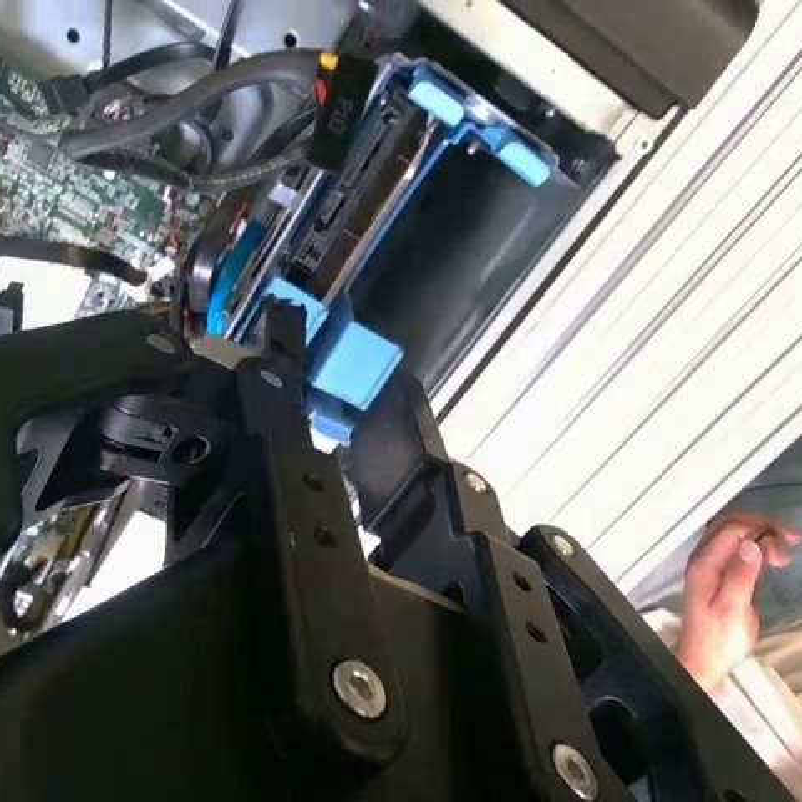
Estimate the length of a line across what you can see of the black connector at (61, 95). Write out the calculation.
Real size ≈ 2.0 cm
Edge pixels: (40, 95), (89, 95)
Apparent size = 89 - 40 = 49 px
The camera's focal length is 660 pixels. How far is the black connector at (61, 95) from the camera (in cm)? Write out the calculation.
Depth = focal length · real size / apparent size = 660 · 2.0 / 49 = 26.9 cm
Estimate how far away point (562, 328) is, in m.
0.383
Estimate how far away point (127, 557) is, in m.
0.246
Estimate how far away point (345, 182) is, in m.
0.202
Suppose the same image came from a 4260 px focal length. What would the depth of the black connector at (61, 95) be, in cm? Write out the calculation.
Depth = focal length · real size / apparent size = 4260 · 2.0 / 49 = 173.9 cm
